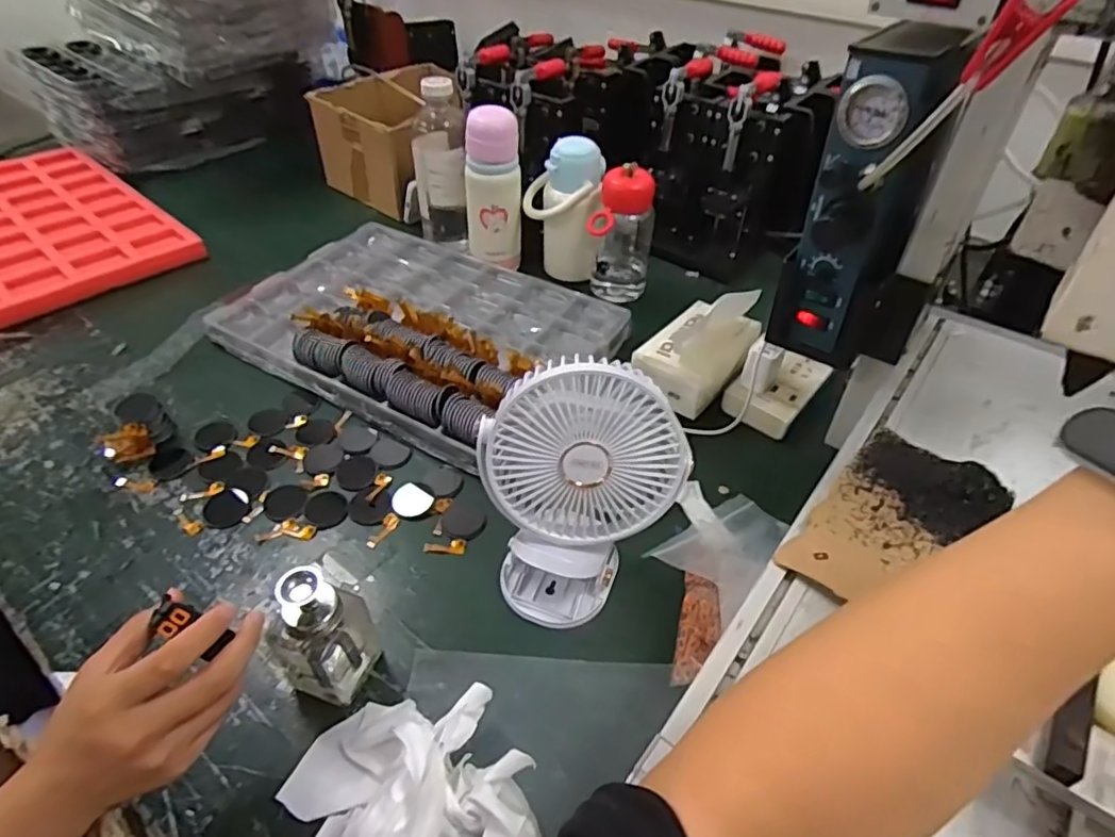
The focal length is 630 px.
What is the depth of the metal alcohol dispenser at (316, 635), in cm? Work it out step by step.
Edge pixels: (320, 568), (320, 700)
Real size ~ 9.4 cm
Apparent size = 700 - 568 = 132 px
Depth = focal length * real size / apparent size = 630 * 9.4 / 132 = 44.9 cm
